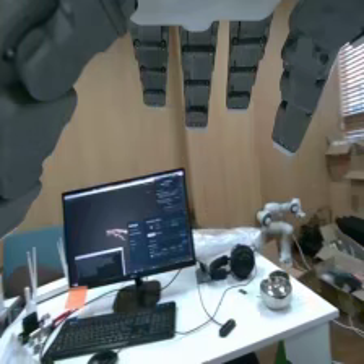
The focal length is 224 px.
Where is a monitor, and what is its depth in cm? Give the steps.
Pixel: (129, 230)
Opposite edges: (65, 243), (187, 217)
Size in pixels = √((187 - 65)² + (243 - 217)²) = 125 px
Physical size ≈ 53.2 cm
Distance from the camera = focal length · physical size / size in pixels = 224 · 53.2 / 125 = 95.3 cm
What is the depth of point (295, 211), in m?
2.647
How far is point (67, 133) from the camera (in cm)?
254.2
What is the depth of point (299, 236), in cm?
293.9
